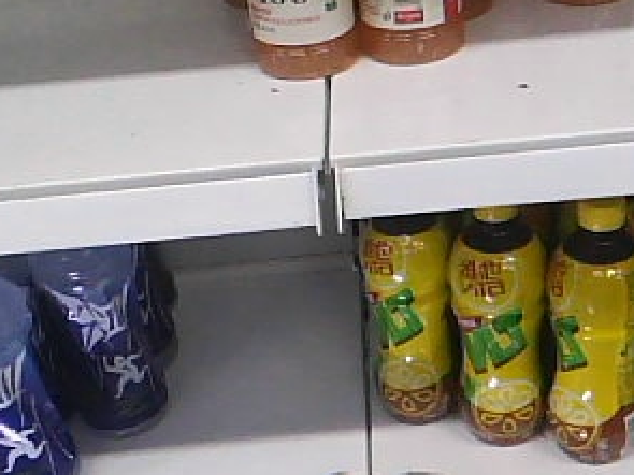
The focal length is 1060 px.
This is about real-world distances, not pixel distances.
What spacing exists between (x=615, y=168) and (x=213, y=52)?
281 millimetres

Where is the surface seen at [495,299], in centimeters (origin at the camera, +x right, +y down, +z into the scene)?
(11.9, 4.2, 70.1)

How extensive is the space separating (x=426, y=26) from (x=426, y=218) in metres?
0.14

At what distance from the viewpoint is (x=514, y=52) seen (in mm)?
640

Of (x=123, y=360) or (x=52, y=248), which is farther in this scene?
(x=123, y=360)

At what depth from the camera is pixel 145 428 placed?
0.84 meters

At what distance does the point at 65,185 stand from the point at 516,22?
11.95 inches

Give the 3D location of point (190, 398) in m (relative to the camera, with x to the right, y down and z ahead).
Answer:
(-0.103, 0.132, 0.869)

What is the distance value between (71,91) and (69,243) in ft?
0.45

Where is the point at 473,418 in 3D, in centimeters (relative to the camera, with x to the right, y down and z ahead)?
(11.5, 13.3, 77.0)

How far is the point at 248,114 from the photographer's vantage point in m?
0.61

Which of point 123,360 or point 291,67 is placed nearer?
point 291,67

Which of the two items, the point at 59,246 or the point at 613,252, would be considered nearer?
the point at 59,246

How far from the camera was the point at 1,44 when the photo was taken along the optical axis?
29.35 inches

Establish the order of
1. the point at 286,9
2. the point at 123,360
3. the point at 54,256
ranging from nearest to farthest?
the point at 286,9 < the point at 54,256 < the point at 123,360

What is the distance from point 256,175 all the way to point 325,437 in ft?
1.05

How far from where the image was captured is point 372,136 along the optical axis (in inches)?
22.52

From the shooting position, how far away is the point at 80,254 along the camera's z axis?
0.75m

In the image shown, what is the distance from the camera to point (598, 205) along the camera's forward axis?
2.148 ft

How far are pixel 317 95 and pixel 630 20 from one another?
0.671 feet

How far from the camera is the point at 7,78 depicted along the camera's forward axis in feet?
2.28

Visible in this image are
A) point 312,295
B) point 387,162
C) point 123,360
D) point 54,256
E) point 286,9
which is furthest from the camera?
point 312,295

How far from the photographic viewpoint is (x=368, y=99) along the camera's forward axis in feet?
2.00
